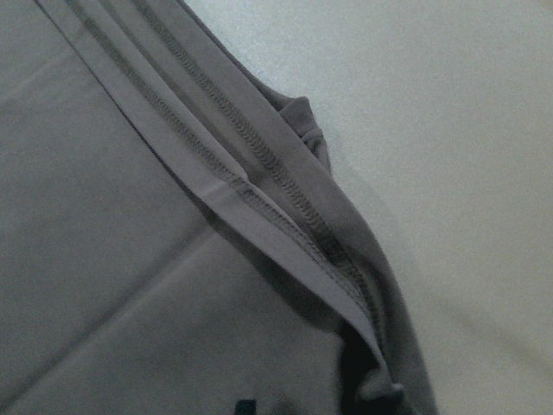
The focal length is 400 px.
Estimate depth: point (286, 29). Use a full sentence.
The range from the camera to point (286, 29) is 0.223 meters.
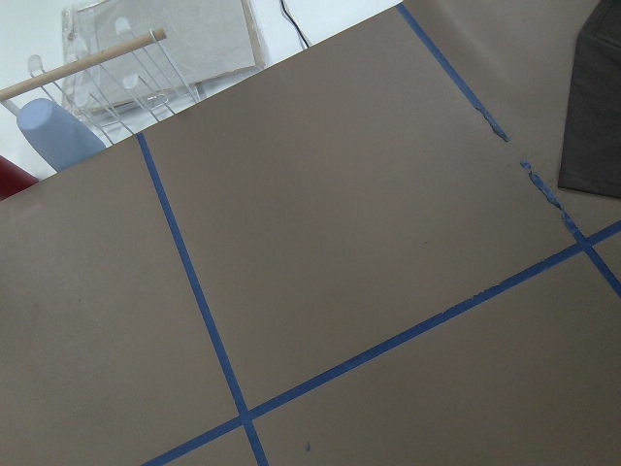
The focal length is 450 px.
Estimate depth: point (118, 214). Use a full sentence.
The range from the camera to point (118, 214) is 0.584 meters.
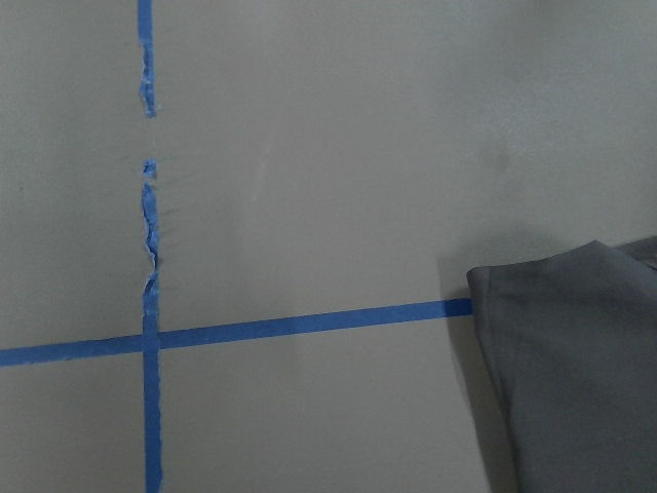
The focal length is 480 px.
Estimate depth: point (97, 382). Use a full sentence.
The range from the camera to point (97, 382) is 0.278 meters.
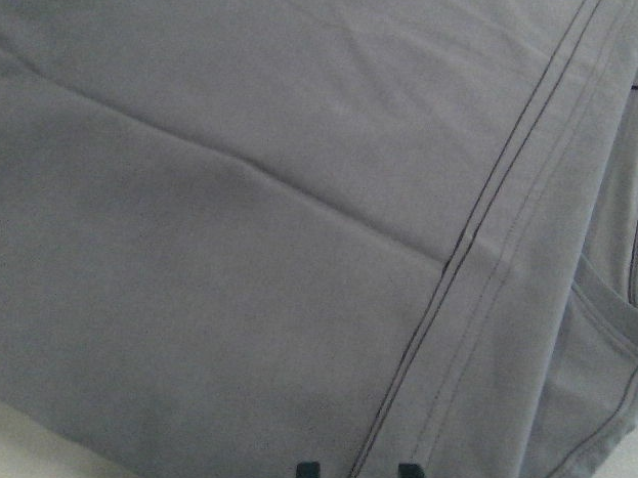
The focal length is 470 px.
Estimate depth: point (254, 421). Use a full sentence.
The range from the camera to point (254, 421) is 0.172 meters.
